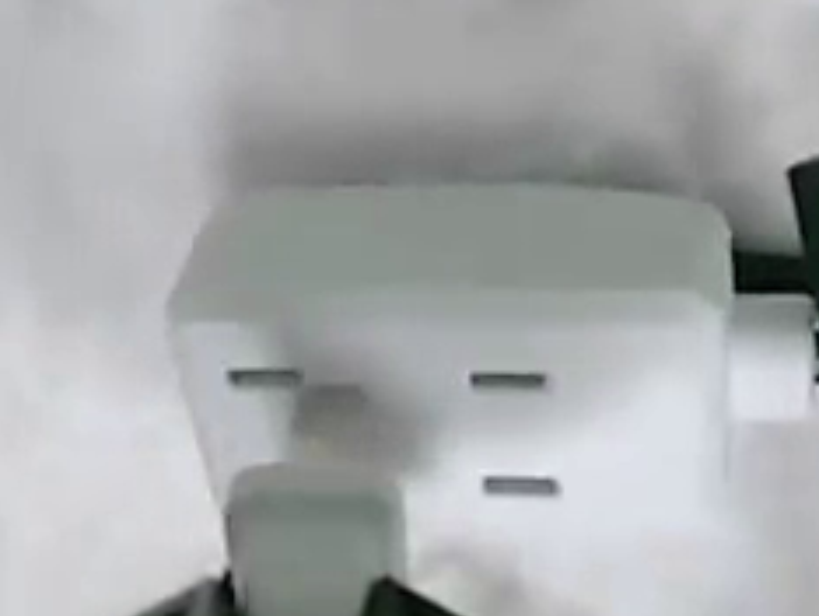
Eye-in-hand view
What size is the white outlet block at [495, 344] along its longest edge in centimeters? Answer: I'd put the white outlet block at [495, 344] at 4.9 cm.
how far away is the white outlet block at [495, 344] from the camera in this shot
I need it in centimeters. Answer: The white outlet block at [495, 344] sits about 13.9 cm away.
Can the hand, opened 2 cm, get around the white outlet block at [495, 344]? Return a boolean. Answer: False
